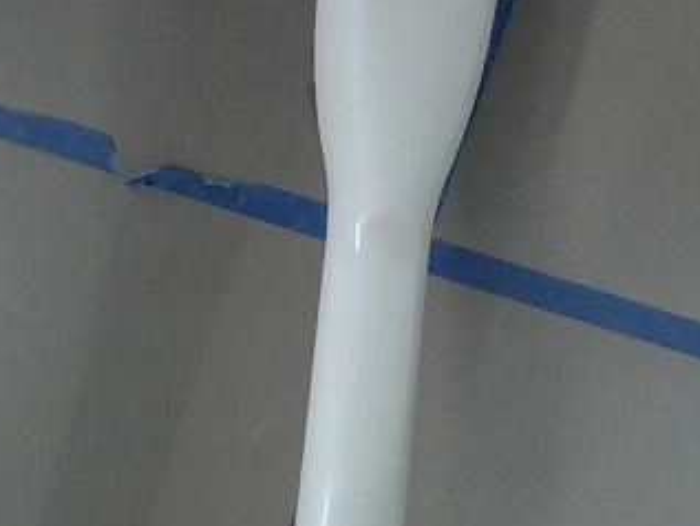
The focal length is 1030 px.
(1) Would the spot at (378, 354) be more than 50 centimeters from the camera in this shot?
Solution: no
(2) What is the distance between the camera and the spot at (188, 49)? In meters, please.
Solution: 0.269 meters
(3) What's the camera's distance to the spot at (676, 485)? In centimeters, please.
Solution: 30.6 centimeters
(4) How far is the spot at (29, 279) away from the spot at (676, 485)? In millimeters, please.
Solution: 197 millimeters
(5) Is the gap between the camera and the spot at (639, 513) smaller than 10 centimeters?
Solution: no
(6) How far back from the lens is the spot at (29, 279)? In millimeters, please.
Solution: 278 millimeters
